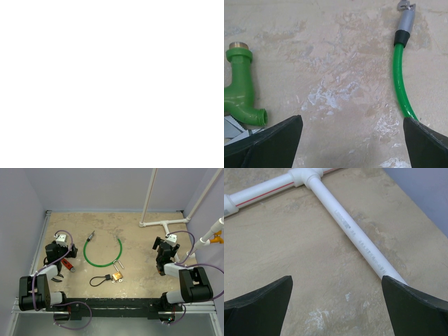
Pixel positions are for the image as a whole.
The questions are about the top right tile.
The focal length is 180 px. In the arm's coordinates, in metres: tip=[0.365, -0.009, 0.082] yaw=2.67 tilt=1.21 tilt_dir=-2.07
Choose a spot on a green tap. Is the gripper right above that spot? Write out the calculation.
Green tap: pixel (236, 94)
Spot straight below the gripper: (350, 133)
Offset right in the image ~ -0.125 m
Offset up in the image ~ 0.036 m
Image right, in the arm's axes = (cos(yaw), sin(yaw)) = (cos(2.67), sin(2.67)) = (-0.891, 0.454)
Image up, in the arm's axes = (-sin(yaw), cos(yaw)) = (-0.454, -0.891)
Move = offset right * image right + offset up * image up = -0.125 * (-0.891, 0.454) + 0.036 * (-0.454, -0.891) = (0.095, -0.089) m
Target = tip + move = (0.365, -0.009) + (0.095, -0.089) = (0.460, -0.098) m
Distance to move = sqrt(0.095**2 + (-0.089)**2) = 0.130 m
Lined up (within 0.02 m)? 0.130 >= 0.02, so no
